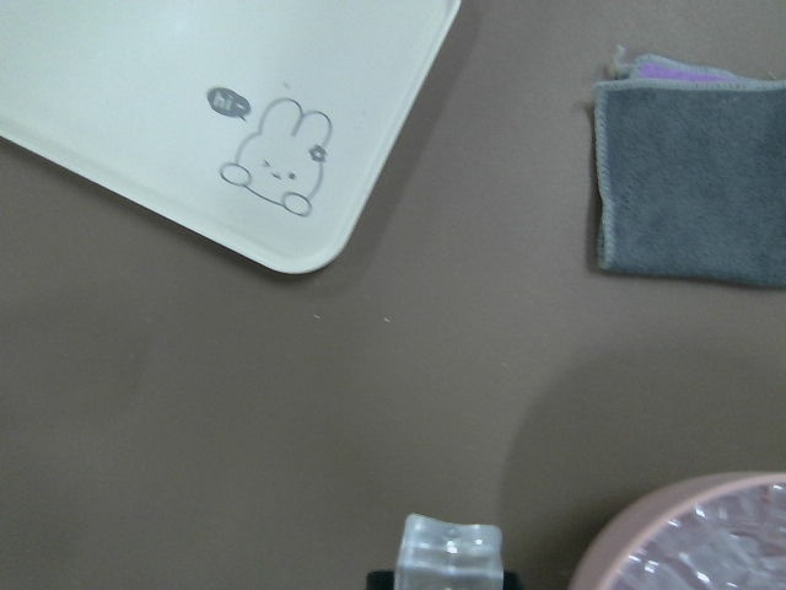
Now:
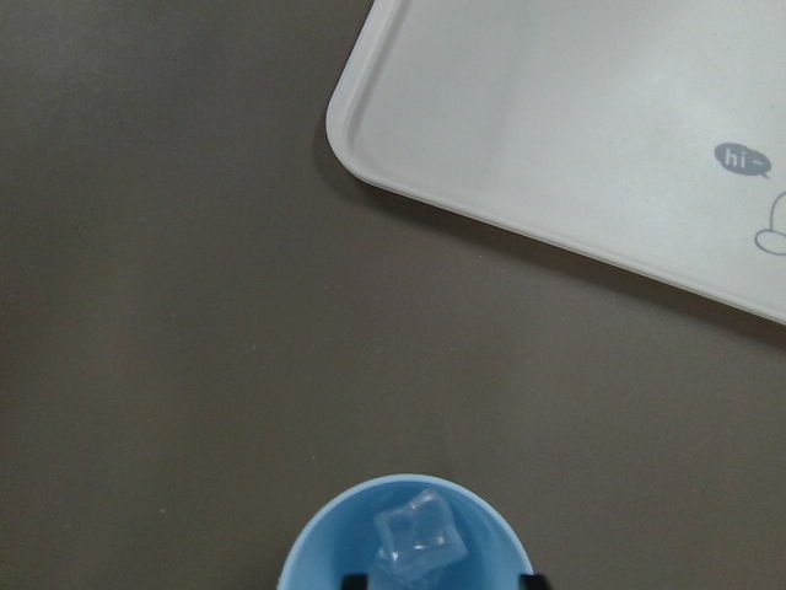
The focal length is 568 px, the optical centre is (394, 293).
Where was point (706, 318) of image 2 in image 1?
[170, 230]
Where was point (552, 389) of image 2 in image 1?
[42, 273]
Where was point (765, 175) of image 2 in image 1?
[244, 117]
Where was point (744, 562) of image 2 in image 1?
[157, 407]
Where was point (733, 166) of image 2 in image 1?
[220, 108]
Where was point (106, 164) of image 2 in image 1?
out of view
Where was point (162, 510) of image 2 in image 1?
out of view
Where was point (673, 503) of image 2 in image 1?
[114, 362]
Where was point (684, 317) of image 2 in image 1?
[153, 228]
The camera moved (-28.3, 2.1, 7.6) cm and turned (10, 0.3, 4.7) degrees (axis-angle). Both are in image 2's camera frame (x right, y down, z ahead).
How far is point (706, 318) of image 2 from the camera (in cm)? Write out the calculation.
Same point in image 1: (170, 230)
Lens distortion: small
Without the rotation = (170, 230) rotated by (-10, -0.3, -4.7) degrees = (166, 348)
Parallax in x = 166 - 706 = -540 px
Pixels from centre = 166 - 394 = -228 px
Depth = (focal length * move right - pixels from centre * move ahead) / parallax = (568 * (-28.3) - (-228) * 7.6) / (-540) = (-16074.4 - (-1732.8)) / (-540) = -14341.6 / (-540) = 26.6 cm
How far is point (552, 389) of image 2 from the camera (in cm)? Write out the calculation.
Same point in image 1: (42, 273)
Lens distortion: small
Without the rotation = (42, 273) rotated by (-10, -0.3, -4.7) degrees = (37, 402)
Parallax in x = 37 - 552 = -515 px
Pixels from centre = 37 - 394 = -357 px
Depth = (focal length * move right - pixels from centre * move ahead) / parallax = (568 * (-28.3) - (-357) * 7.6) / (-515) = (-16074.4 - (-2713.2)) / (-515) = -13361.2 / (-515) = 25.9 cm
